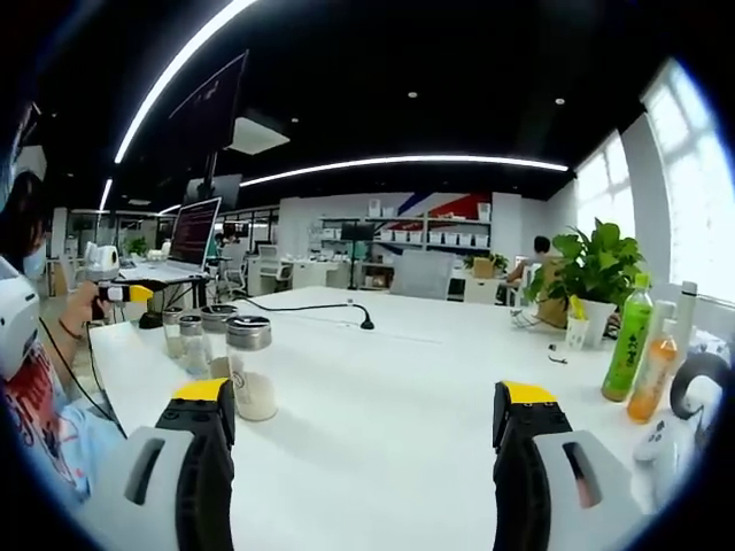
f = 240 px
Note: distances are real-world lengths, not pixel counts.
- Any idea how far point x=300, y=449 is from point x=414, y=285?
- About 1.54 m apart.
- Any idea how far point x=425, y=362 is from point x=330, y=248?
- About 5.11 m apart.
- Any idea how far point x=446, y=167 is from point x=464, y=243?
- About 1.61 m apart.
- Guess how far point x=464, y=243 is from the lens.
- I'd say 4.68 m.
- Let me know the depth of point x=446, y=167.
- I'd estimate 4.20 m.
- Which of these two is further from the camera: point x=425, y=362, point x=414, y=285?
- Point x=414, y=285, by depth.
